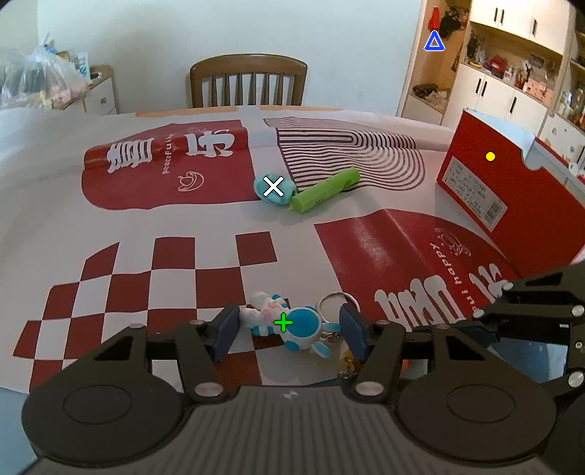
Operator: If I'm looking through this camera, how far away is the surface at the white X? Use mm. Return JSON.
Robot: {"estimate_mm": 239}
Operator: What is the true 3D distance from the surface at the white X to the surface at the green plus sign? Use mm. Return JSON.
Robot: {"estimate_mm": 133}
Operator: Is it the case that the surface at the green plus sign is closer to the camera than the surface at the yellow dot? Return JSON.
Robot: {"estimate": true}
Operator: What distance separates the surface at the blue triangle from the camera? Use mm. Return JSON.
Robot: {"estimate_mm": 2036}
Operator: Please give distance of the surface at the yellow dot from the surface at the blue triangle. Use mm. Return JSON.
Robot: {"estimate_mm": 3092}
